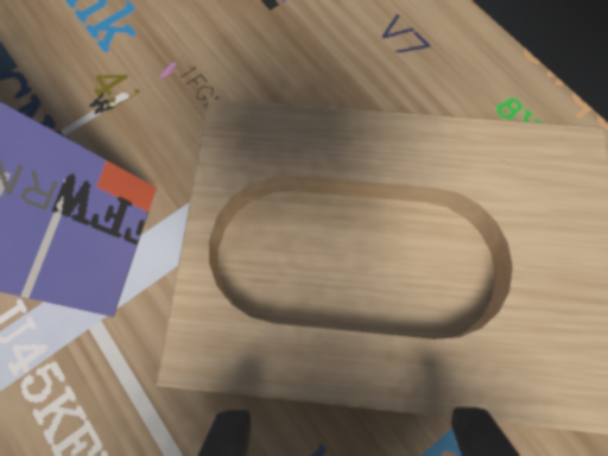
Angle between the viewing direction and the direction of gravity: 17 degrees
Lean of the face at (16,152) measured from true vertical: 30 degrees
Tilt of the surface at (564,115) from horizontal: 0 degrees
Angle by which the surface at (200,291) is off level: 0 degrees
